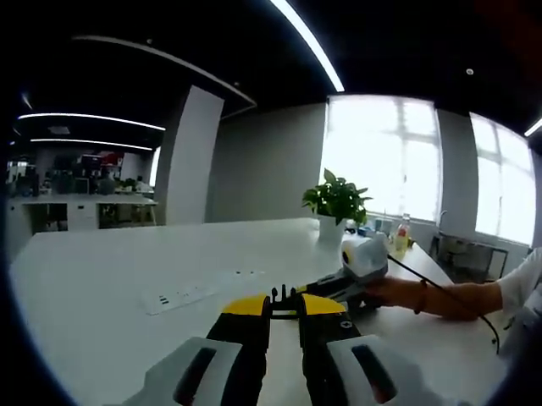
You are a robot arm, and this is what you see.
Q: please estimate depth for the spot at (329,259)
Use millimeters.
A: Roughly 599 millimeters.
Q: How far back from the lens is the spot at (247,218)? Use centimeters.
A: Roughly 308.1 centimeters.
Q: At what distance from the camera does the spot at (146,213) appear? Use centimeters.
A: Roughly 301.4 centimeters.
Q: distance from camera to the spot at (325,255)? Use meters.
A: Roughly 0.643 meters.
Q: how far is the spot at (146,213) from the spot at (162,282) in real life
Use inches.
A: Roughly 147.5 inches.
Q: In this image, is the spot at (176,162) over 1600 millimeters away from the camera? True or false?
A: True.
